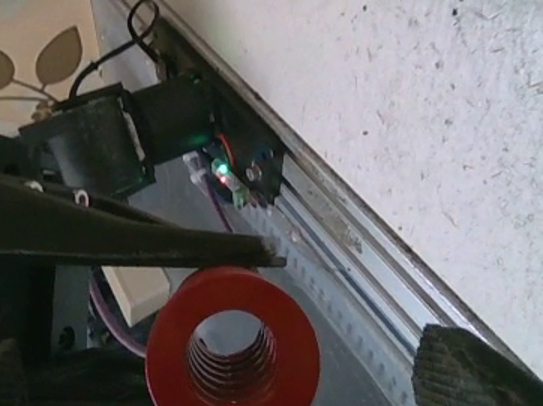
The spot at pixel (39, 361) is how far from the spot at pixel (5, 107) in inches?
26.4
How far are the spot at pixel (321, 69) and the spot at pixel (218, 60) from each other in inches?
5.7
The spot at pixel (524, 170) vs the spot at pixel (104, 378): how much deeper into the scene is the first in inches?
3.2
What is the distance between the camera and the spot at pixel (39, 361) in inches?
6.5
